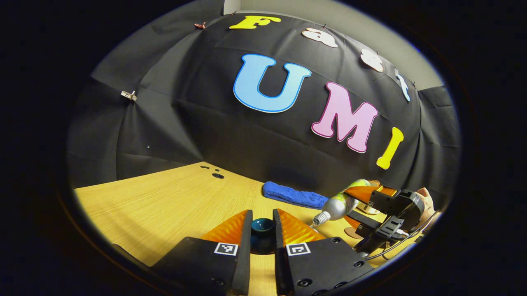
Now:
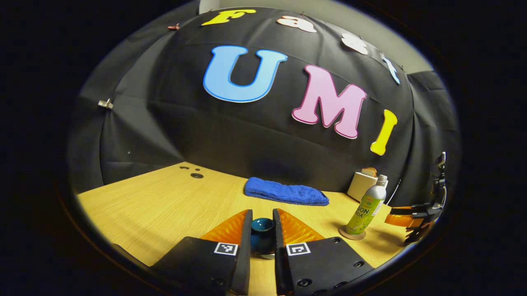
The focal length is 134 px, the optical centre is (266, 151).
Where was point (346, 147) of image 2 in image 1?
[355, 160]
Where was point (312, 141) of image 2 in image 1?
[326, 153]
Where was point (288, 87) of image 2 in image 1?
[310, 102]
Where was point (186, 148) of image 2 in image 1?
[207, 148]
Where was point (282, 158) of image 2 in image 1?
[297, 166]
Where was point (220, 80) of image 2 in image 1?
[249, 89]
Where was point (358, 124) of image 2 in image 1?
[368, 140]
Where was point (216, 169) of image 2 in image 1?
[234, 171]
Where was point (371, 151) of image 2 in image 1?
[376, 165]
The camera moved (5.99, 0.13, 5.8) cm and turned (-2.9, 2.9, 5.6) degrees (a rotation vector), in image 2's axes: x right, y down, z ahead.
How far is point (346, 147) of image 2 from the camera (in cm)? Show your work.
Same point in image 1: (355, 160)
Lens distortion: too large to triangulate
Depth by eye ≈ 63.5 cm
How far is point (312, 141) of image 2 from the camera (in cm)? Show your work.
Same point in image 1: (326, 153)
Lens distortion: small
Corrected for the turn = (326, 153) rotated by (2.9, -2.9, -5.6) degrees = (318, 141)
Shift in x = 318 - 312 = 6 px, too small to triangulate
Depth by eye ≈ 61.6 cm
